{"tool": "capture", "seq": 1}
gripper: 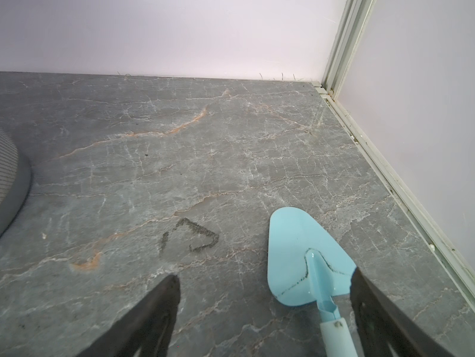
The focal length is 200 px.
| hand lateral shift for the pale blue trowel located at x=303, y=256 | 1.3 inches to the right. |
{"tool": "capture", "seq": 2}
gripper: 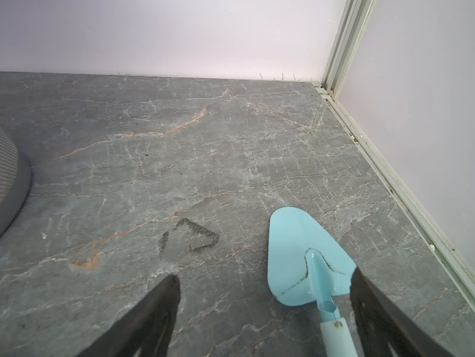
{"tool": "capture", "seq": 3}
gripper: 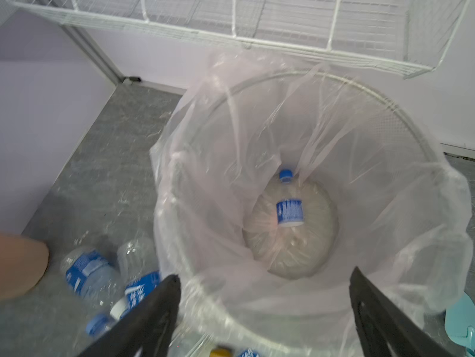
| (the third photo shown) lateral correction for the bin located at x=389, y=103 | Right. |
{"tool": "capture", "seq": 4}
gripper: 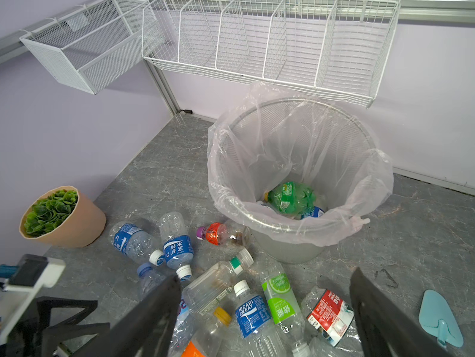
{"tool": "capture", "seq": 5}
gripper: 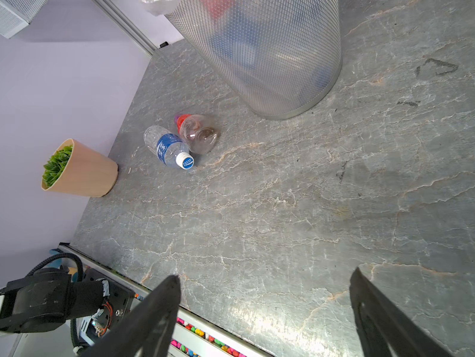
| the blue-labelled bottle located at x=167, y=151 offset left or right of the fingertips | 8.0 inches to the left. |
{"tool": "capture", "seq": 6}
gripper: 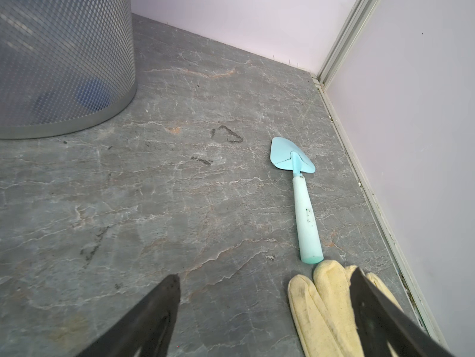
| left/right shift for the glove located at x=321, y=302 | 2.4 inches to the right. |
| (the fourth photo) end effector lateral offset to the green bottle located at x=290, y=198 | 2.9 inches to the right. |
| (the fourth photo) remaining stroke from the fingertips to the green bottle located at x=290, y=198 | 15.0 inches. |
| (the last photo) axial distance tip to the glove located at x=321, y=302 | 2.5 inches. |
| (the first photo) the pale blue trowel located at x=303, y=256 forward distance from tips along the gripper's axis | 2.0 inches. |
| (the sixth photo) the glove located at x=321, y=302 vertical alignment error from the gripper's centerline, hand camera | 4.5 inches down. |
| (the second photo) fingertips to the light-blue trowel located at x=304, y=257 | 2.9 inches. |
